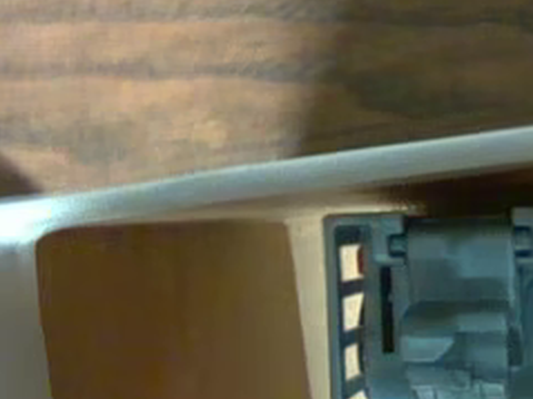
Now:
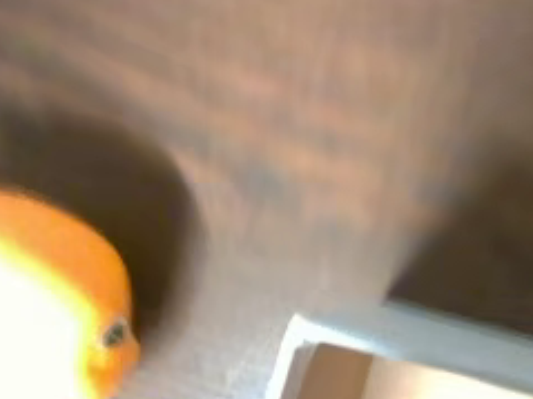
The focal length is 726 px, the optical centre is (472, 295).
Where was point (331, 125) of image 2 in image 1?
[139, 45]
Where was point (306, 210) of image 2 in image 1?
[153, 150]
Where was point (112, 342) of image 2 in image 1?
out of view
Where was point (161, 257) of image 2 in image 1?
hidden
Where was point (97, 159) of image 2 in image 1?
out of view
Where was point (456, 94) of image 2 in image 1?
out of view
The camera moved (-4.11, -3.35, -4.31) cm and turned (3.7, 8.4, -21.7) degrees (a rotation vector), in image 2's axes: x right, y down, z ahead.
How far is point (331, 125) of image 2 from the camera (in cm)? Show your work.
In image 1: (139, 45)
Lens distortion: small
With the camera's turn undone = (139, 45) rotated by (-3.7, -8.4, 21.7) degrees = (131, -50)
Disparity in x = 131 - 331 = -200 px
Pixels from centre = 131 - 472 = -341 px
Depth = (focal length * move right - pixels from centre * move ahead) / disparity = (726 * (-4.11) - (-341) * (-4.31)) / (-200) = (-2983.86 - 1469.71) / (-200) = -4453.57 / (-200) = 22.3 cm
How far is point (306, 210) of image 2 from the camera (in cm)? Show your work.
In image 1: (153, 150)
Lens distortion: small
With the camera's turn undone = (153, 150) rotated by (-3.7, -8.4, 21.7) degrees = (100, 55)
Disparity in x = 100 - 306 = -206 px
Pixels from centre = 100 - 472 = -372 px
Depth = (focal length * move right - pixels from centre * move ahead) / disparity = (726 * (-4.11) - (-372) * (-4.31)) / (-206) = (-2983.86 - 1603.32) / (-206) = -4587.18 / (-206) = 22.3 cm
